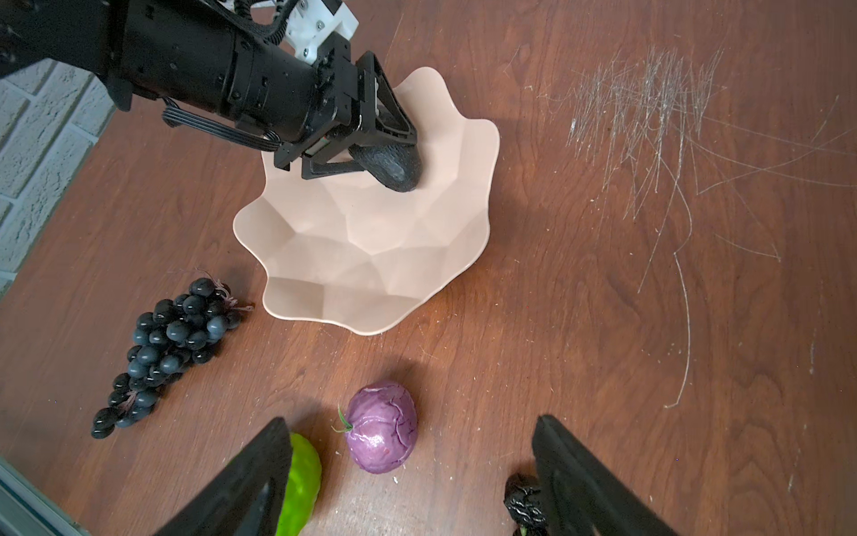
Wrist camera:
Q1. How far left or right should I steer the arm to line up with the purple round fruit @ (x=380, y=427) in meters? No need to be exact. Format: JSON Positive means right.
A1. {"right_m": -0.02}

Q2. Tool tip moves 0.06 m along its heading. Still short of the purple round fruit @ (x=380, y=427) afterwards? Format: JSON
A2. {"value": true}

